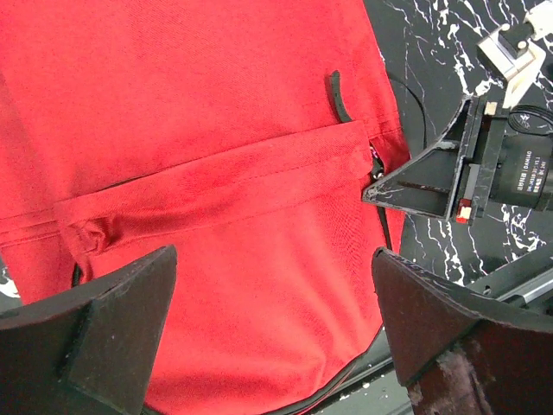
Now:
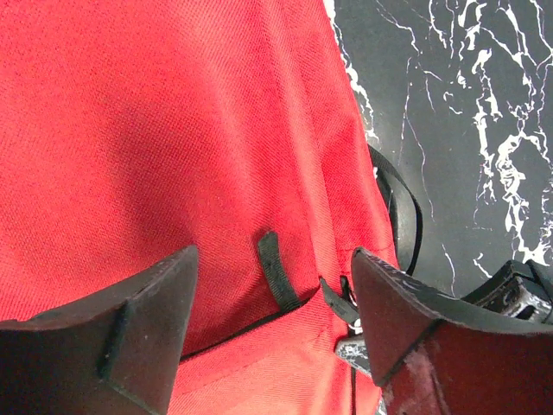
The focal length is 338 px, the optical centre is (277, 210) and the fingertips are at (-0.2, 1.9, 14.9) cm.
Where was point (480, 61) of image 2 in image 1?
[452, 31]
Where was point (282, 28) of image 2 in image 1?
out of view
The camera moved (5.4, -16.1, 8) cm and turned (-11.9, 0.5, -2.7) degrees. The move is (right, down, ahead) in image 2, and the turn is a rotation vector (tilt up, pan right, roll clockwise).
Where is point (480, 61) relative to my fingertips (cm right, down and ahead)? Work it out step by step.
Same point in image 1: (452, 31)
Lens distortion: small
Corrected for the turn = (452, 31) rotated by (11.9, -0.5, 2.7) degrees = (485, -60)
Disparity in y = -60 - 61 = -121 px
Pixels from centre = -60 - 210 = -270 px
Depth = (focal length * move down - pixels from centre * move ahead) / disparity = (338 * (-16.1) - (-270) * 8) / (-121) = (-5441.8 - (-2160)) / (-121) = -3281.8 / (-121) = 27.1 cm
Right of the camera ≈ 16.5 cm
Down from the camera ≈ -12.1 cm
Offset = (right, down, depth) - fingertips = (16.5, -12.1, 27.1) - (-0.2, 1.9, 14.9) = (16.7, -14.0, 12.2) cm
Between the fingers? no
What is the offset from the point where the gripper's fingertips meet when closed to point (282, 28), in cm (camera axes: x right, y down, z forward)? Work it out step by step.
Same point in image 1: out of view, so can't triangulate
Depth by eye ≈ 15.4 cm
Right of the camera = (x - centre x) * depth / focal length = (282 - 277) * 15.4 / 338 = 0.2 cm
Down from the camera = (y - centre y) * depth / focal length = (28 - 210) * 15.4 / 338 = -8.3 cm
Offset = (right, down, depth) - fingertips = (0.2, -8.3, 15.4) - (-0.2, 1.9, 14.9) = (0.4, -10.2, 0.5) cm
Between the fingers? no
